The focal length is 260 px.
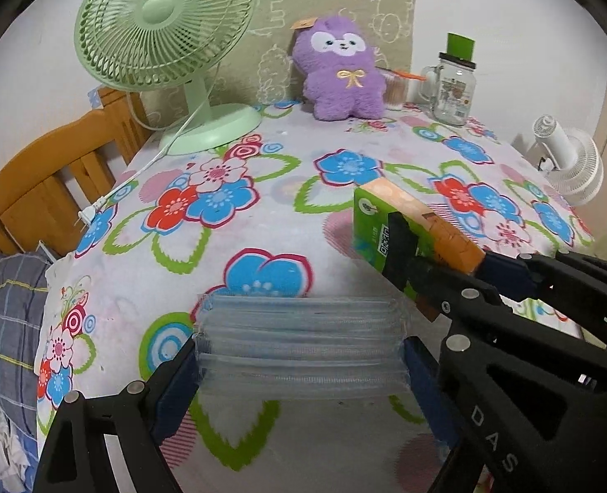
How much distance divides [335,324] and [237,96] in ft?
1.605

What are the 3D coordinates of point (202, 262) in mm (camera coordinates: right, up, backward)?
(-78, -12, -186)

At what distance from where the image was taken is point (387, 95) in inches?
15.81

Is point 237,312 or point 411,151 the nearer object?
point 237,312

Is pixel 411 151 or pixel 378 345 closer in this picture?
pixel 378 345

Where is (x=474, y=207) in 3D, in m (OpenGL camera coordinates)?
(0.178, 0.044, -0.220)

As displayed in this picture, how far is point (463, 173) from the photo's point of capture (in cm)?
26.4

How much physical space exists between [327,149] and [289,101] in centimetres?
24.4

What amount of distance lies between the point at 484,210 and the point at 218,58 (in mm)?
349

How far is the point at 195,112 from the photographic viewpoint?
308mm

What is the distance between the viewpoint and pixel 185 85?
0.294m

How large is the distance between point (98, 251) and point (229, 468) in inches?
9.28

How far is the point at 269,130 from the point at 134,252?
253 millimetres

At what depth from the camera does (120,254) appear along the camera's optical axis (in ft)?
0.646

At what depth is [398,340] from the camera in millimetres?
102

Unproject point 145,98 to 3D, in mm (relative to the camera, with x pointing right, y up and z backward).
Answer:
(-319, 309, -380)

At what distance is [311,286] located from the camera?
16.8 cm

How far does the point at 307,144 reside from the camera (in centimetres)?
30.8

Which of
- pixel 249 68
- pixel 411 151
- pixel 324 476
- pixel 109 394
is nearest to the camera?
pixel 324 476

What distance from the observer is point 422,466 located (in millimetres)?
86

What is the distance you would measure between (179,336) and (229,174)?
18.7cm

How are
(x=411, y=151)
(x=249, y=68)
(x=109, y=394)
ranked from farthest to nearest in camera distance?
1. (x=249, y=68)
2. (x=411, y=151)
3. (x=109, y=394)

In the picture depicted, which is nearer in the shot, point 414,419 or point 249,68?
point 414,419
